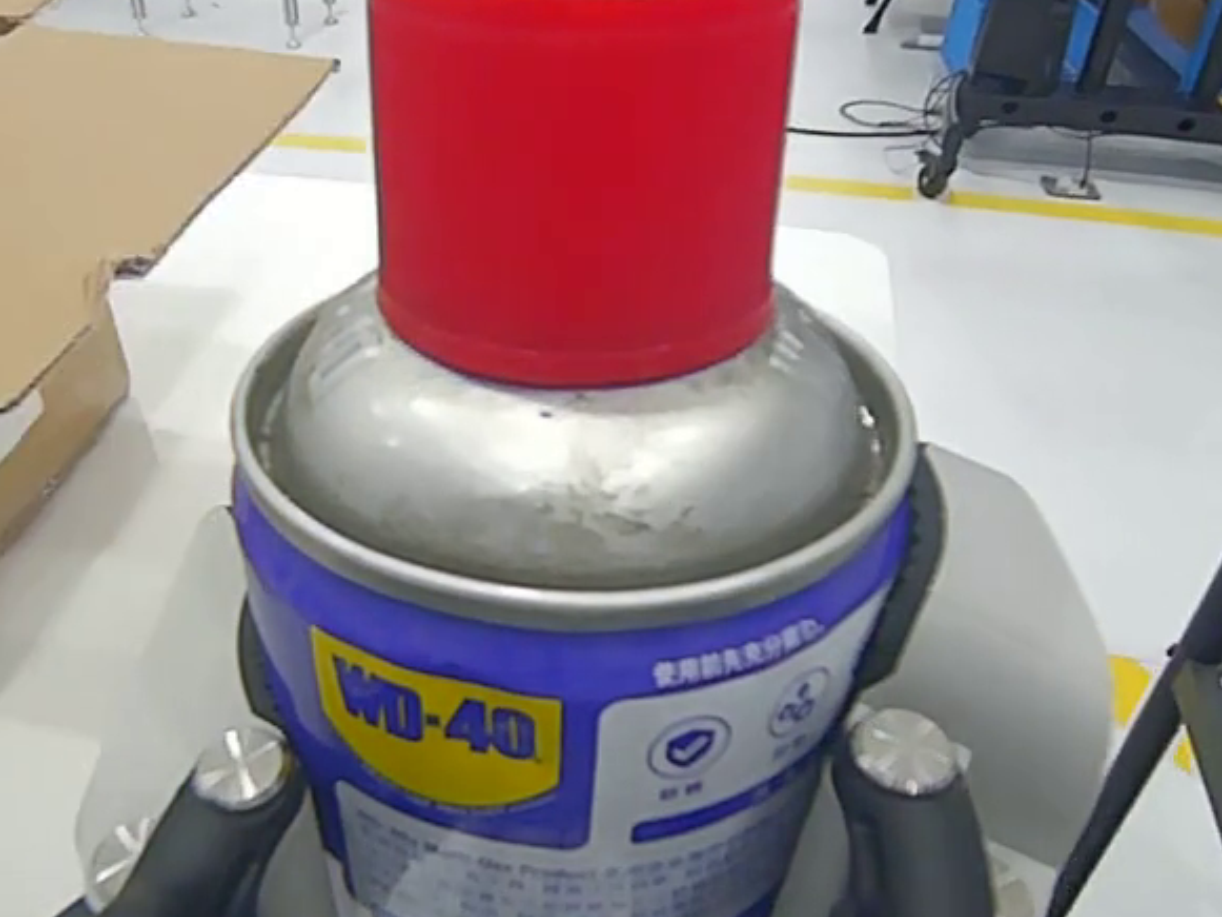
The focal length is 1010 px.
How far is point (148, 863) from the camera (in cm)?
8.2
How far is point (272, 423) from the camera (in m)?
0.088
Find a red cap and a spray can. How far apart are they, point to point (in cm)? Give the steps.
Red cap: pixel (581, 97), depth: about 6.5 cm
Spray can: pixel (573, 499), depth: about 7.4 cm
Gap across the image: about 2.6 cm
Depth gap = 7.4 - 6.5 = 0.9 cm
Total distance = sqrt(gap across the image^2 + depth gap^2) = sqrt(2.6^2 + 0.9^2) = 2.8 cm
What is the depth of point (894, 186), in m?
2.315
